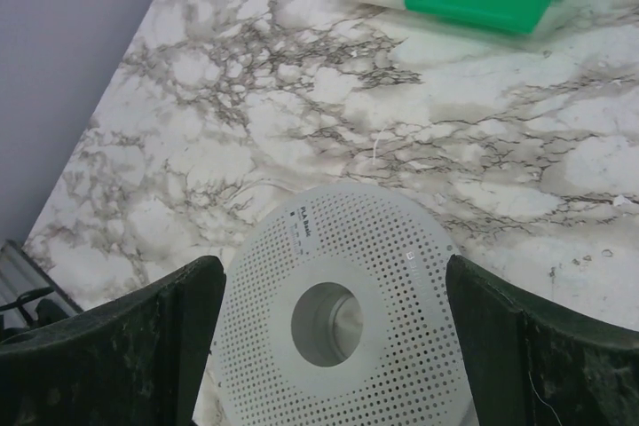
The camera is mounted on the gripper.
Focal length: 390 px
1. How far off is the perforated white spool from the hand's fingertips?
Approx. 11.7 centimeters.
